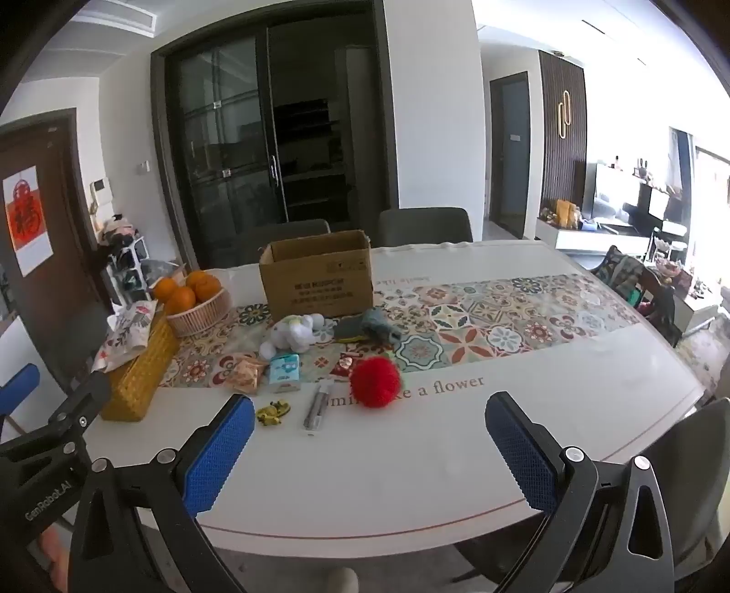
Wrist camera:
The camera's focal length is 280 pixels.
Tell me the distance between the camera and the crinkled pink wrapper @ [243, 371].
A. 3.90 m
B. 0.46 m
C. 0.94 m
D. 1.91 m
B. 0.46 m
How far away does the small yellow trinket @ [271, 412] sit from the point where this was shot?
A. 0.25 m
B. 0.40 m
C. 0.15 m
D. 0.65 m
B. 0.40 m
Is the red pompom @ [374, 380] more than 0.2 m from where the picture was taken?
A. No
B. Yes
B. Yes
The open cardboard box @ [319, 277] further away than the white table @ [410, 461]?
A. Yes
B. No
A. Yes
